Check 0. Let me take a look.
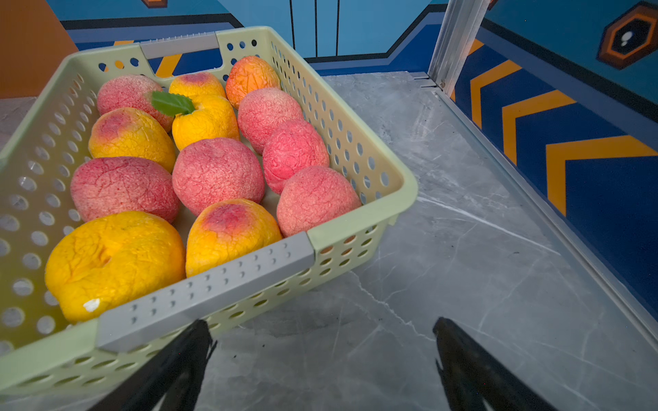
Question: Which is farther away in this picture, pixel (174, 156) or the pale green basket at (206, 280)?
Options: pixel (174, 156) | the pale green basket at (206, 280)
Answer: pixel (174, 156)

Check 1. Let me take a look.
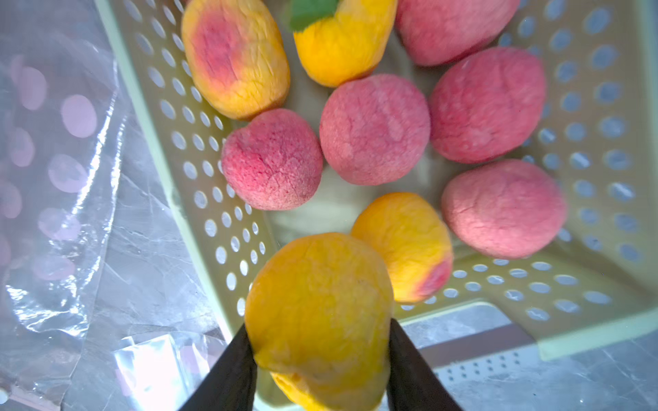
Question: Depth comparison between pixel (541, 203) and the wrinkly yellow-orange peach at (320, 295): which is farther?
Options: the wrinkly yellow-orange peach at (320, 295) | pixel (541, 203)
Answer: pixel (541, 203)

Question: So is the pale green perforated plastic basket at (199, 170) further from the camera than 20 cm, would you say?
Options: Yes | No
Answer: No

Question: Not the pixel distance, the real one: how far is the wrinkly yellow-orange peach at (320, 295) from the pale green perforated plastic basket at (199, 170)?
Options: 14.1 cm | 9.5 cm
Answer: 9.5 cm

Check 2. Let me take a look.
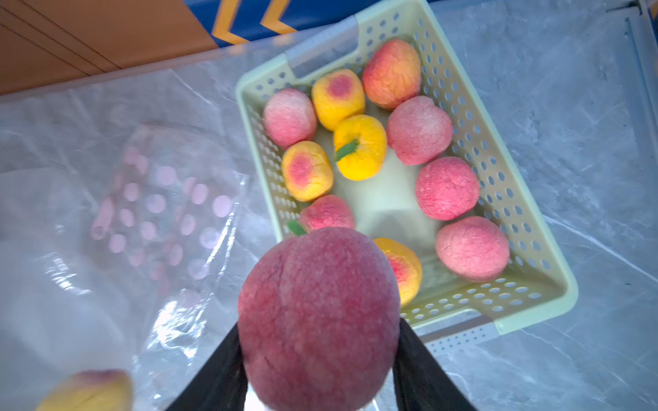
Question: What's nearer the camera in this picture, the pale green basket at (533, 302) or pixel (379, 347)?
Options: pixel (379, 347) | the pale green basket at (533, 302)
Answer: pixel (379, 347)

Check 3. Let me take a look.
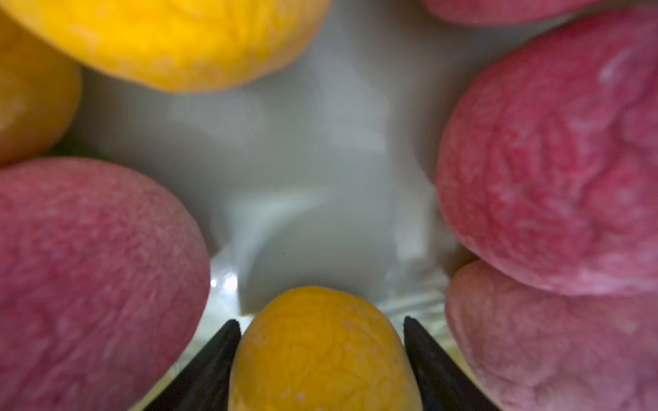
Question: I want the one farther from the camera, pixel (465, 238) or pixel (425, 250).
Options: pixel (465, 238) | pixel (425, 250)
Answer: pixel (425, 250)

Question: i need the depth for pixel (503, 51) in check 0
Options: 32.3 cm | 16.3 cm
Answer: 32.3 cm

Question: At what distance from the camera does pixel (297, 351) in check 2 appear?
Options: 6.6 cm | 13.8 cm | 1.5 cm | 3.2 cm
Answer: 6.6 cm

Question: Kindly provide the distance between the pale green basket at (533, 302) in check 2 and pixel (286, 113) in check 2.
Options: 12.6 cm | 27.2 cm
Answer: 27.2 cm

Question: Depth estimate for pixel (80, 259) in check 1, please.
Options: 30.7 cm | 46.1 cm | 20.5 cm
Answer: 20.5 cm

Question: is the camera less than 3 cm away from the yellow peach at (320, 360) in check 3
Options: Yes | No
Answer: No

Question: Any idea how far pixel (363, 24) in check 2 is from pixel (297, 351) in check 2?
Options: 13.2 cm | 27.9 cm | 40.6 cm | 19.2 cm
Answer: 27.9 cm

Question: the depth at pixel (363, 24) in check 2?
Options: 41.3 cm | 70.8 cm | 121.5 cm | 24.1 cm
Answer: 24.1 cm

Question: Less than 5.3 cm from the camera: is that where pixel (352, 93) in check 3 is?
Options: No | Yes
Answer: No

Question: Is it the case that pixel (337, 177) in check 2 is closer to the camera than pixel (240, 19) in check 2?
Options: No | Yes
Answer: Yes

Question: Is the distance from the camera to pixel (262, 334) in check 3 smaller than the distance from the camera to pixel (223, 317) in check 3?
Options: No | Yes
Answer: Yes

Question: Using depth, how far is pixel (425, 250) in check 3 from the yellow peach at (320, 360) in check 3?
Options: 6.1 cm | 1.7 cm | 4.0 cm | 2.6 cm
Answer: 6.1 cm

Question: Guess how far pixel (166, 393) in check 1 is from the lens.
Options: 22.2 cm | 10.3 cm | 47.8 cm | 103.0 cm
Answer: 22.2 cm

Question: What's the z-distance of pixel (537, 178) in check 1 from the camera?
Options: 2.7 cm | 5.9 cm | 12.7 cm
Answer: 12.7 cm

